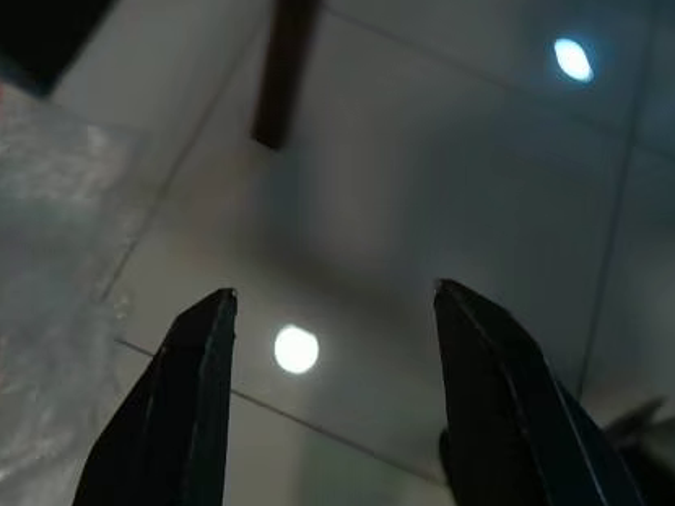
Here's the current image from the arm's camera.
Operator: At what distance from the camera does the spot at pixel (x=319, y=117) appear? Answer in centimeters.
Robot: 90.2 centimeters
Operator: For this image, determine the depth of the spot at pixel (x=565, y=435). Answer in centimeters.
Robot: 7.9 centimeters
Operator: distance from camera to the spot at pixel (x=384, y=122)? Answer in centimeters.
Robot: 91.9 centimeters
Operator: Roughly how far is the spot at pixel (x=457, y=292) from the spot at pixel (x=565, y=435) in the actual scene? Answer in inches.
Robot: 1.3 inches
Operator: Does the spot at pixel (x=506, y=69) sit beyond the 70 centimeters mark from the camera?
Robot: Yes
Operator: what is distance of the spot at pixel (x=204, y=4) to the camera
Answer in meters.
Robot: 0.928 meters
